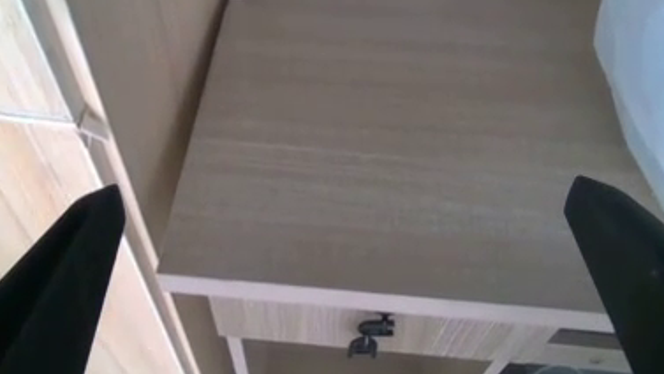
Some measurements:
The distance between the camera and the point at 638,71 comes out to 17 inches.
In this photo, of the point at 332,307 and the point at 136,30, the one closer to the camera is the point at 136,30.
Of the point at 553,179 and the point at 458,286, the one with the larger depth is the point at 553,179.
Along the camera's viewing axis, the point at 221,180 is 18 inches out.
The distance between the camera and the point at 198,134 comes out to 20 inches.
